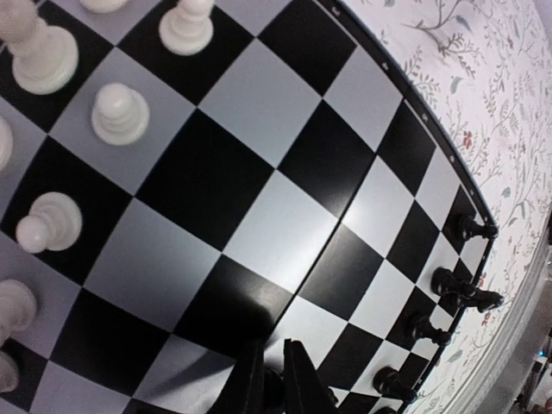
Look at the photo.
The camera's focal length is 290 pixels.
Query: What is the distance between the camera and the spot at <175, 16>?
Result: ~0.067 meters
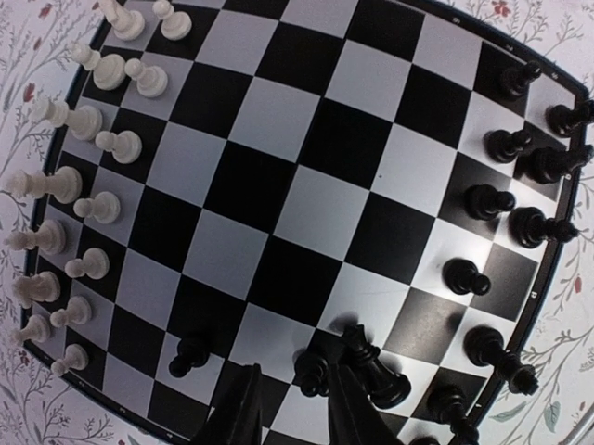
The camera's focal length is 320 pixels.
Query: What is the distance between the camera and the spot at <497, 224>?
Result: ~0.124 meters
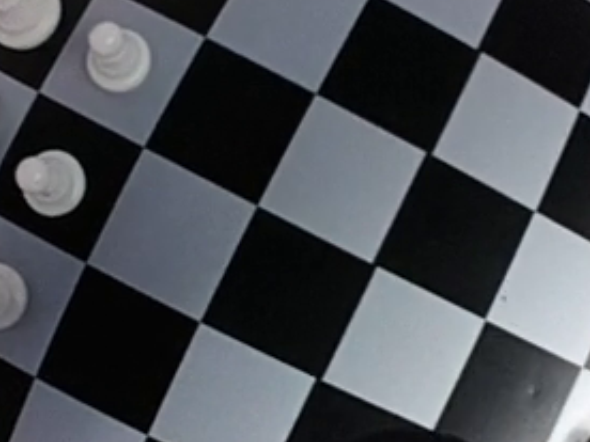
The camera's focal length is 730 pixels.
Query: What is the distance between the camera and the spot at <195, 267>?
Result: ~0.177 meters
